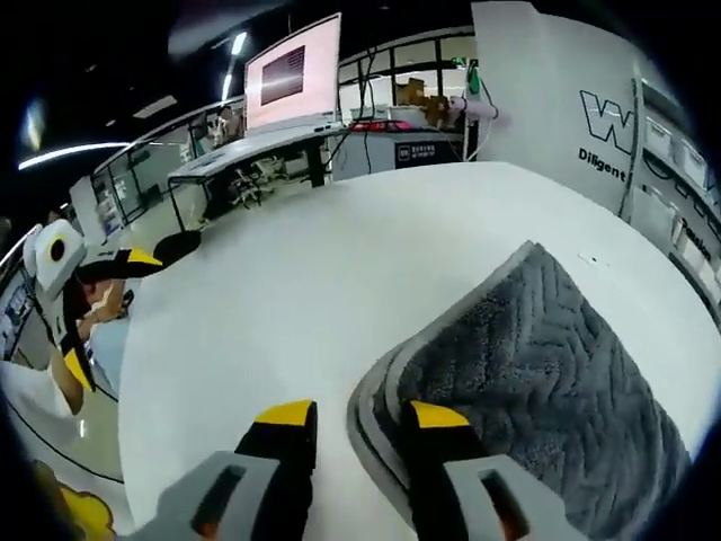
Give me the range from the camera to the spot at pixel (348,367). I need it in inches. 6 in from the camera.
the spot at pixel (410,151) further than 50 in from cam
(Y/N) Y.
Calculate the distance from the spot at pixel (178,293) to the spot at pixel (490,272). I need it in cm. approx 37 cm
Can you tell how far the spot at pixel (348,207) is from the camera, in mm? The spot at pixel (348,207) sits about 365 mm away.
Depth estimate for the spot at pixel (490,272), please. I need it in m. Around 0.23 m.
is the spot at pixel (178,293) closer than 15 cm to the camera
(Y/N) N.
